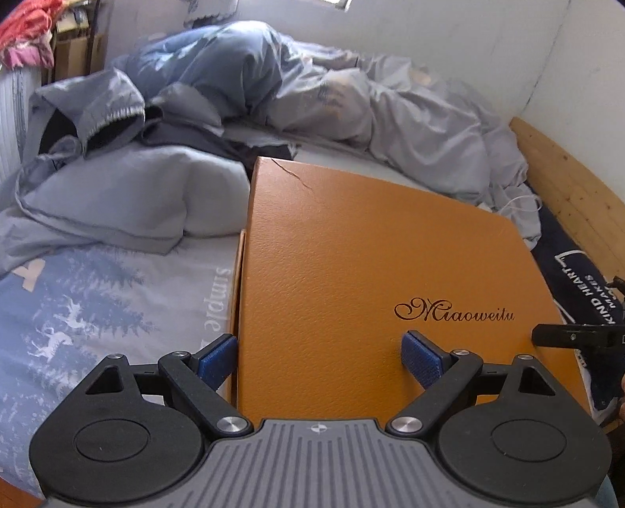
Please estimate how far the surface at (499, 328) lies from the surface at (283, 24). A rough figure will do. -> ~136 centimetres
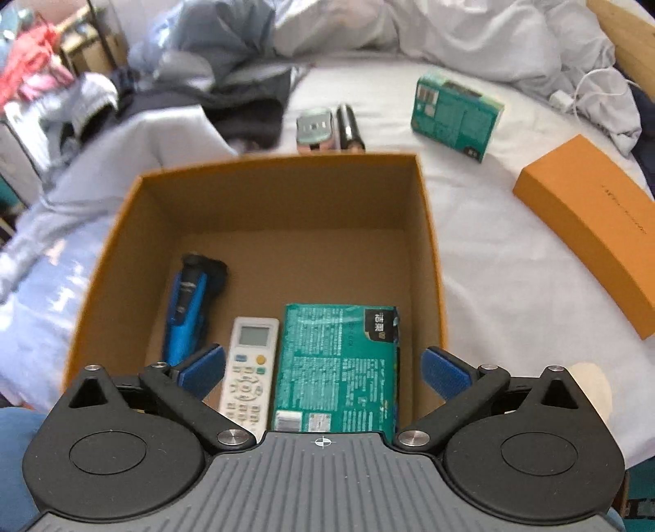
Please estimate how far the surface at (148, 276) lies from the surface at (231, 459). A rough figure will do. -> ~32 centimetres
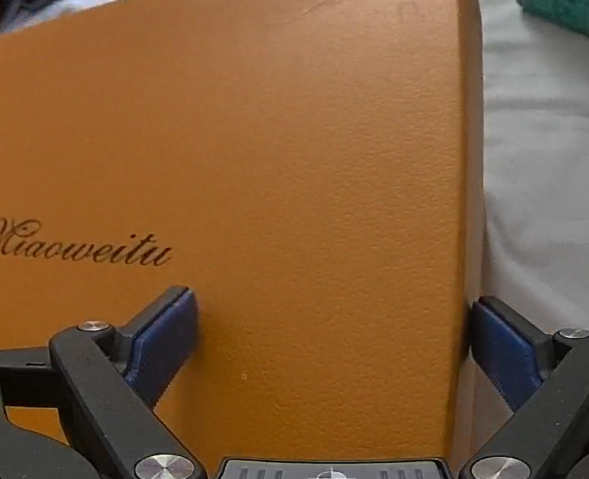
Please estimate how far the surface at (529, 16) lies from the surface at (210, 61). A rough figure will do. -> ~40 centimetres
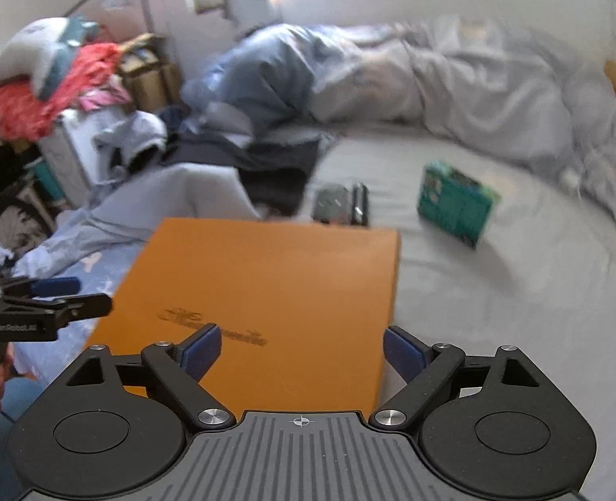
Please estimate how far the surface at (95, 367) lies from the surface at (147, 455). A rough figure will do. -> ~5 centimetres
